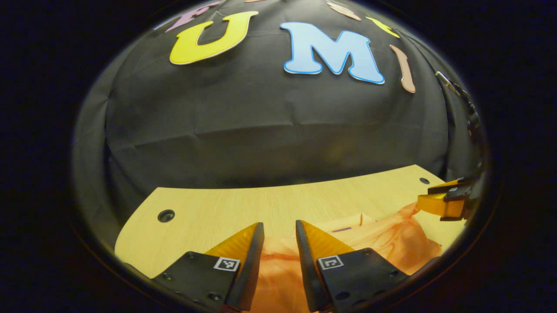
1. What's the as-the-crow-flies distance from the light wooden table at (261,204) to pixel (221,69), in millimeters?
436 mm
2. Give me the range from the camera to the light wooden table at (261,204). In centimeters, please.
31.0 cm
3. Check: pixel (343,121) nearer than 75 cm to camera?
yes
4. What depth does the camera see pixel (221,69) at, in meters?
0.296 m
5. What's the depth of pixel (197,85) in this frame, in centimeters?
30.3 cm
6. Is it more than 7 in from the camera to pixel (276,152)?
yes
